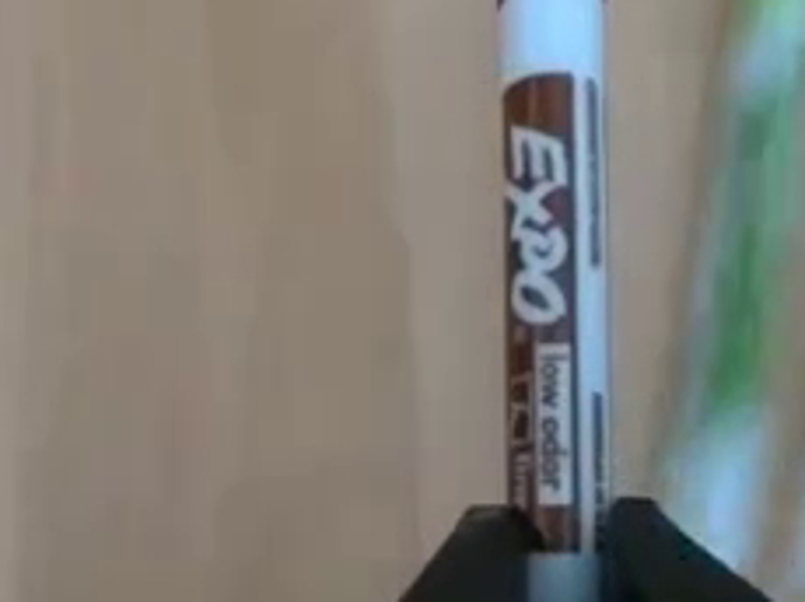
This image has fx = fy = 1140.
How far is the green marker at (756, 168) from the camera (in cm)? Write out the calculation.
Actual size ≈ 1.2 cm
Edges: (712, 163), (799, 174)
Apparent size = sqrt((799 - 712)^2 + (174 - 163)^2) = 88 px
Distance = focal length * actual size / apparent size = 1140 * 1.2 / 88 = 15.5 cm
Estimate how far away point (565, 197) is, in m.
0.103
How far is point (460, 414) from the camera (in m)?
0.138
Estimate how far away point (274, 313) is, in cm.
14.0
